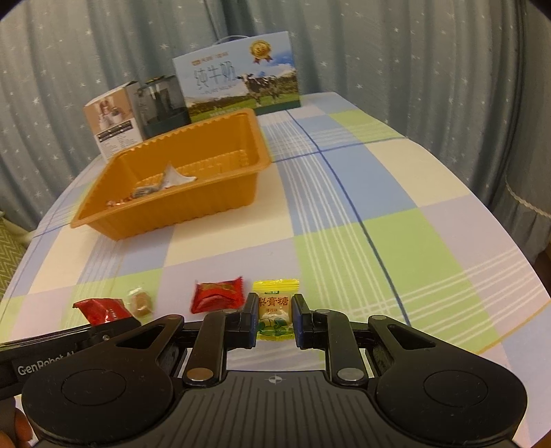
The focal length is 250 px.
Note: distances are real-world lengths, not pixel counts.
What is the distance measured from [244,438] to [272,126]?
546mm

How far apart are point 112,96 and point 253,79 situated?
0.361 m

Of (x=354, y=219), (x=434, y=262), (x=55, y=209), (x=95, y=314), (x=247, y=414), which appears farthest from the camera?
(x=55, y=209)

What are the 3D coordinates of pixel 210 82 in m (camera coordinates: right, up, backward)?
(-0.153, 0.368, -0.515)

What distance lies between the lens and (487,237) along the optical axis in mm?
210

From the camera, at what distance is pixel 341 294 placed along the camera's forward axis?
0.208m

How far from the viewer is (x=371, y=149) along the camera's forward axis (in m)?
0.375

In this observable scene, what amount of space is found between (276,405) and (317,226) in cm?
23.4

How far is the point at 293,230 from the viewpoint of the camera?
10.83 inches

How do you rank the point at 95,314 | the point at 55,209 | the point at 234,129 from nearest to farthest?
1. the point at 95,314
2. the point at 234,129
3. the point at 55,209

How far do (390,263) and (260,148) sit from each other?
0.189m

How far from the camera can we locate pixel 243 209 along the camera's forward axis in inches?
12.46

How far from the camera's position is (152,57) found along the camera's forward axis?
0.629 metres

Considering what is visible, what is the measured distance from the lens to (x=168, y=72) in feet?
2.268

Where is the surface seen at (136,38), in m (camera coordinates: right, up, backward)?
(-0.442, 0.642, -0.543)

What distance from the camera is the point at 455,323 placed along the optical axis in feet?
0.530

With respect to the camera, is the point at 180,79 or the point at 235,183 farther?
the point at 180,79

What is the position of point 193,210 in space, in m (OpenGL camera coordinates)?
(-0.099, 0.035, -0.302)

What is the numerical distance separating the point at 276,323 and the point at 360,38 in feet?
2.905

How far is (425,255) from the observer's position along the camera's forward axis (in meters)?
0.216

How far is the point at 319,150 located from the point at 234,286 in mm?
277

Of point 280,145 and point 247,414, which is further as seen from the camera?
point 280,145

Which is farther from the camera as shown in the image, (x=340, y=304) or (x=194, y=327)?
(x=340, y=304)
